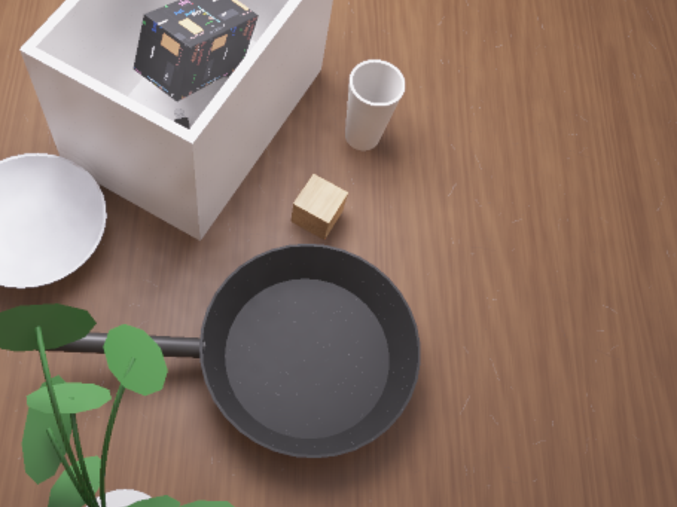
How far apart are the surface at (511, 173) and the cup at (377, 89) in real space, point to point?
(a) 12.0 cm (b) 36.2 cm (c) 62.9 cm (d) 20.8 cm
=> (d) 20.8 cm
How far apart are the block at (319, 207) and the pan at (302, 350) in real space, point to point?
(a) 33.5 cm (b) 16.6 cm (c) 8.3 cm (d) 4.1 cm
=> (b) 16.6 cm
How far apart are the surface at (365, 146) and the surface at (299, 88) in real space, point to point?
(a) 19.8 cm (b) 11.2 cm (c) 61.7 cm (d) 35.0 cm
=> (b) 11.2 cm
